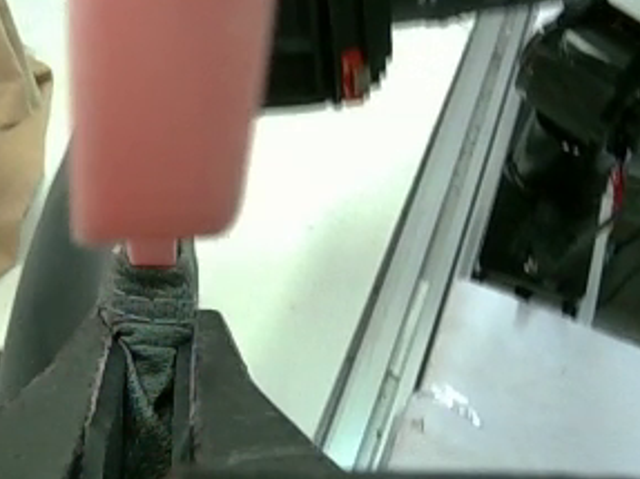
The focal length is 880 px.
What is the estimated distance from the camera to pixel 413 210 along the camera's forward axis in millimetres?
617

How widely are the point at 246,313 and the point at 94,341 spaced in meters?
0.425

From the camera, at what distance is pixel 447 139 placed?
0.665 m

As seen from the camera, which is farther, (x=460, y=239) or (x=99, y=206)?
(x=460, y=239)

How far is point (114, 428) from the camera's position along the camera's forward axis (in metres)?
0.096

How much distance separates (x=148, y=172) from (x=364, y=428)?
0.431 metres

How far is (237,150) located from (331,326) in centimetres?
45.2

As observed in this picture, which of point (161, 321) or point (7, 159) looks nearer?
point (161, 321)

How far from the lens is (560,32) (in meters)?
0.531

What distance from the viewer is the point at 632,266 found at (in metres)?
0.616

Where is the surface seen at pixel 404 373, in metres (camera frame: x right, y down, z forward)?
(0.049, 0.080, 0.538)

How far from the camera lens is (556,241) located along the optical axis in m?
0.604

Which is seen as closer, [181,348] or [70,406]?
[70,406]

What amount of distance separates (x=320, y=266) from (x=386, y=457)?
13.4cm

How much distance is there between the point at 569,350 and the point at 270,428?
1.636 ft

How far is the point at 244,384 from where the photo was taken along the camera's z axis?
0.107 metres

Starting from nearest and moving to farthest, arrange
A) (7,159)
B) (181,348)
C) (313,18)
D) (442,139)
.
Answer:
(181,348) → (313,18) → (7,159) → (442,139)

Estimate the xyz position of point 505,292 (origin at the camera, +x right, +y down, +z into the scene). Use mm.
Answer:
(116, 34, 582)

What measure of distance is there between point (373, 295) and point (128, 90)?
0.482 meters

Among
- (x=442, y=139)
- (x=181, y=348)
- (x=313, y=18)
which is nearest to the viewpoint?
(x=181, y=348)

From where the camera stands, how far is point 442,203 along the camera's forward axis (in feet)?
2.051

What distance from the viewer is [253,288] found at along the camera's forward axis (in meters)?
0.557

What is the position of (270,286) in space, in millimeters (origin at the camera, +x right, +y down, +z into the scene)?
(-32, 30, 560)
